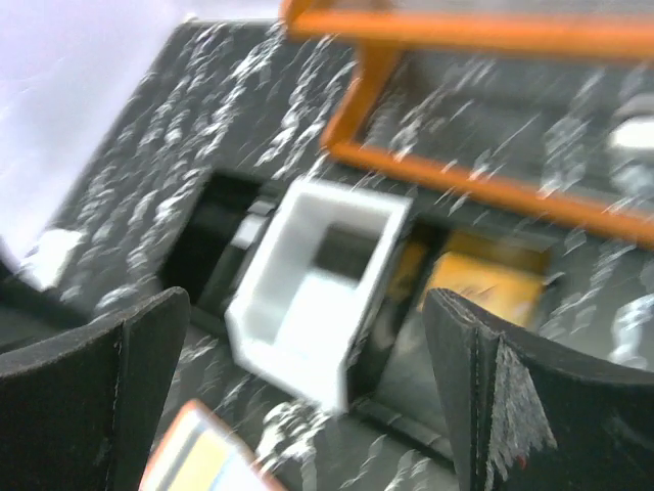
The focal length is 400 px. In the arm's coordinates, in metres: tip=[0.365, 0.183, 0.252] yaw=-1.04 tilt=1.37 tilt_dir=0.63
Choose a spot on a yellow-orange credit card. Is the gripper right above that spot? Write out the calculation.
Yellow-orange credit card: pixel (505, 291)
Going straight down, the gripper lands at: (440, 381)
Offset right in the picture ≈ 0.066 m
Offset up in the picture ≈ 0.068 m
Picture right, in the arm's axes = (cos(yaw), sin(yaw)) = (cos(-1.04), sin(-1.04)) = (0.506, -0.862)
Picture up, in the arm's axes = (-sin(yaw), cos(yaw)) = (0.862, 0.506)
Move = offset right × picture right + offset up × picture up = 0.066 × (0.506, -0.862) + 0.068 × (0.862, 0.506) = (0.092, -0.022) m
Goal = tip + move = (0.365, 0.183) + (0.092, -0.022) = (0.457, 0.161) m
Distance to move = √(0.092² + (-0.022)²) = 0.095 m
Lined up (within 0.02 m)? 0.095 ≥ 0.02, so no
